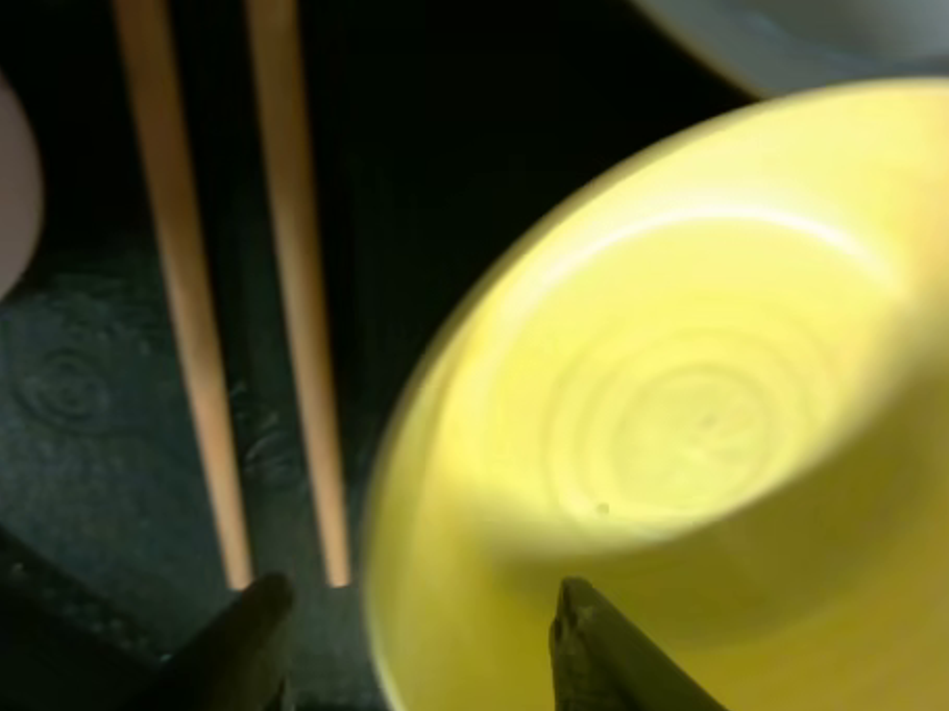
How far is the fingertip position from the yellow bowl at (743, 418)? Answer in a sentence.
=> The gap is 7.6 centimeters.
